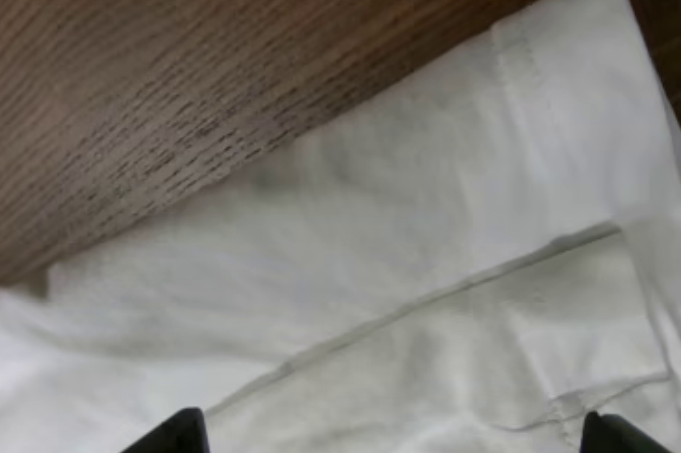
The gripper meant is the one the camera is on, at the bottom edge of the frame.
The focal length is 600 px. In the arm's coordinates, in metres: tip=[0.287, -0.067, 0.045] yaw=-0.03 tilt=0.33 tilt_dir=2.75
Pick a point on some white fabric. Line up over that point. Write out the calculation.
White fabric: at (453, 279)
Where the gripper would land: (472, 310)
Gap right in the picture ≈ -0.005 m
Gap up in the picture ≈ 0.007 m
Picture right, in the arm's axes = (cos(yaw), sin(yaw)) = (cos(-0.03), sin(-0.03)) = (1.000, -0.030)
Picture up, in the arm's axes = (-sin(yaw), cos(yaw)) = (0.030, 1.000)
Move = gap right * picture right + gap up * picture up = -0.005 * (1.000, -0.030) + 0.007 * (0.030, 1.000) = (-0.005, 0.007) m
Goal = tip + move = (0.287, -0.067) + (-0.005, 0.007) = (0.282, -0.060) m
Length of the move = sqrt((-0.005)^2 + 0.007^2) = 0.009 m
Lined up before the move (within 0.02 m)? 0.009 < 0.02, so yes
